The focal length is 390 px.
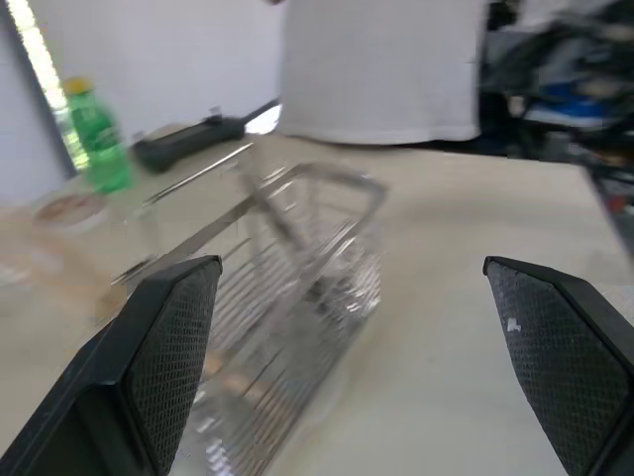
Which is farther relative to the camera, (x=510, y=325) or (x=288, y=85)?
(x=288, y=85)

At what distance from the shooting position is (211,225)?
9.90 inches

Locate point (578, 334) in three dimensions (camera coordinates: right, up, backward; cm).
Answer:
(4.6, -1.7, -6.8)

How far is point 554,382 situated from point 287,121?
2.499 ft

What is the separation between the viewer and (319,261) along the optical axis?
8.78 inches

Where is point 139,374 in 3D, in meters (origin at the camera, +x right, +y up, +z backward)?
(-0.028, -0.021, -0.061)

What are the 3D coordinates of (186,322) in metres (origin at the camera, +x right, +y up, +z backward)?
(-0.026, -0.017, -0.079)

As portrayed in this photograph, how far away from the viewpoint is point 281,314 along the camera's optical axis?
0.671 ft

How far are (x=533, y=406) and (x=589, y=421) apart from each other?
1.7cm

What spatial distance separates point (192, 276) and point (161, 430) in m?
0.031

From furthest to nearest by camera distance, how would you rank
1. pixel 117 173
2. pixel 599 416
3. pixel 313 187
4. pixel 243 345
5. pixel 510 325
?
pixel 117 173 → pixel 313 187 → pixel 243 345 → pixel 510 325 → pixel 599 416

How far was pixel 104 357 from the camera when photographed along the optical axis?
0.060m

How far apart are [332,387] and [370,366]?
3.7 centimetres

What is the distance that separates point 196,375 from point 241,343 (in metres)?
0.119

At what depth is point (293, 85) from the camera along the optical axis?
761mm

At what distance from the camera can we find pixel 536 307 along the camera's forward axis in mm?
80

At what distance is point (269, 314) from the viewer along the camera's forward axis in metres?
0.202

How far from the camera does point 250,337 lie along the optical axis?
19.7cm

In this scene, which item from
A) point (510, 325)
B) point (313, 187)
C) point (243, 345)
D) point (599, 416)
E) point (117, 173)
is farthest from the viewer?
point (117, 173)

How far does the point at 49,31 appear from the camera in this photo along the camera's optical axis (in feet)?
2.573

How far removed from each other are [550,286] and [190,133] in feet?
2.298

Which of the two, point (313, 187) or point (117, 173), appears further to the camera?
point (117, 173)

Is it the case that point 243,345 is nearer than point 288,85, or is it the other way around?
point 243,345
